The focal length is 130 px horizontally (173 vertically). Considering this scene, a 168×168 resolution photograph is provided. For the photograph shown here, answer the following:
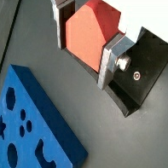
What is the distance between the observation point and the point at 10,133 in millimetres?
295

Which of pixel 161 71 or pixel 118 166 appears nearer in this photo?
pixel 161 71

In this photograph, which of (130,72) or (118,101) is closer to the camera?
(118,101)

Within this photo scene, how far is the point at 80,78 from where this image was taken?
0.261m

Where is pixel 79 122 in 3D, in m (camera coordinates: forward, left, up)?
(0.259, 0.009, -0.056)

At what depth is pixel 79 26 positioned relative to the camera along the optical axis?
13.8cm

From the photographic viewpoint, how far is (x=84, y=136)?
252mm

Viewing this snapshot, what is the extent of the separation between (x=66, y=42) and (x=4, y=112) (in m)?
0.245

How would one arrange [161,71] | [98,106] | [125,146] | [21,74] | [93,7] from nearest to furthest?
1. [93,7]
2. [161,71]
3. [125,146]
4. [98,106]
5. [21,74]

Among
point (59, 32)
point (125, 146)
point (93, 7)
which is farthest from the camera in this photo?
point (125, 146)

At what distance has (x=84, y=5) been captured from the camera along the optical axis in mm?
126

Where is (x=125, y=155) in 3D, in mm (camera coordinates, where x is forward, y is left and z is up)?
(214, -65, -85)

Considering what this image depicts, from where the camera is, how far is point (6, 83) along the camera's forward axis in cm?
31.0

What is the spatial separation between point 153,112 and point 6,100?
30.9cm

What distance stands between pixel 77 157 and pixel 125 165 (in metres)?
0.078

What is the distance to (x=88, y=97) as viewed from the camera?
9.90 inches

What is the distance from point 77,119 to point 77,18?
6.40 inches

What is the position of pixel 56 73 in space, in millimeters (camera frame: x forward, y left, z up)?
(293, 61, 17)

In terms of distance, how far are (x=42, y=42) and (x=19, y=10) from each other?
0.134m

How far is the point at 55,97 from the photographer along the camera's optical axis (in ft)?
0.963

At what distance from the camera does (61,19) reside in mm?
144

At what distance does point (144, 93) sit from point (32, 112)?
0.654 feet

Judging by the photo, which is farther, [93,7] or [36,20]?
[36,20]
